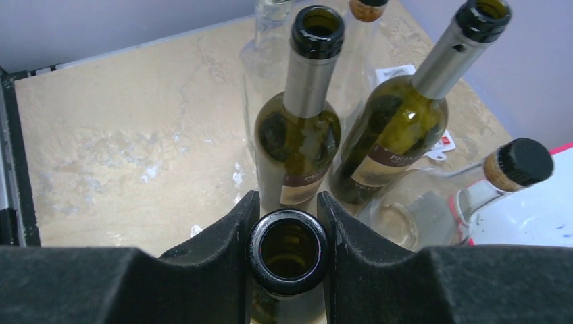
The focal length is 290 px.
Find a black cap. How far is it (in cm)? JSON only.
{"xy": [524, 158], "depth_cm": 17.1}
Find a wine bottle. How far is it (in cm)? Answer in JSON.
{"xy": [399, 127], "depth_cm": 24.5}
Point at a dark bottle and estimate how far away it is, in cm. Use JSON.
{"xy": [287, 252], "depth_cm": 11.4}
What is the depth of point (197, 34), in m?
0.519
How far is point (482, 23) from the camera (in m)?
0.163
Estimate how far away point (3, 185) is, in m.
0.373
